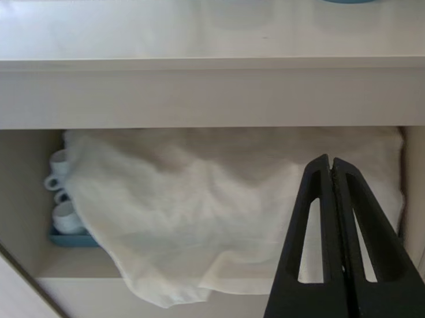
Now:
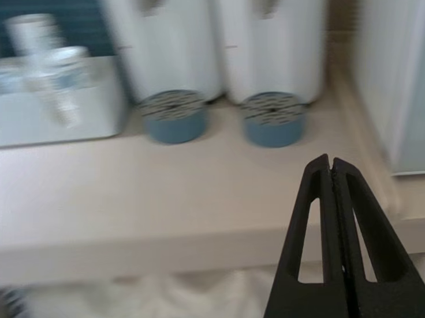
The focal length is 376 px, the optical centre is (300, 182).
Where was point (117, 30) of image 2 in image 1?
out of view
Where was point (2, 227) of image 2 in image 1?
[44, 47]
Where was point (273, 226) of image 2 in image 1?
[352, 57]
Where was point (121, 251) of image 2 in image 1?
[171, 81]
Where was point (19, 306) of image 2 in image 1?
[62, 198]
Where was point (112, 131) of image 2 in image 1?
out of view
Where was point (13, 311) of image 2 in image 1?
[57, 200]
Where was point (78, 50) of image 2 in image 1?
out of view
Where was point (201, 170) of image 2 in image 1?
[265, 16]
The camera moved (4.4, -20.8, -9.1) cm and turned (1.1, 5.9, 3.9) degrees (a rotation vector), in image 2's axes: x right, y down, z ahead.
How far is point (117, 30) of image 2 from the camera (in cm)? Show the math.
Match in image 1: out of view, so can't triangulate
Depth by eye: about 69.5 cm
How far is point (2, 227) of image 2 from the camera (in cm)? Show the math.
Match in image 1: (44, 47)
Lens distortion: too large to triangulate
Depth by eye: about 54.2 cm
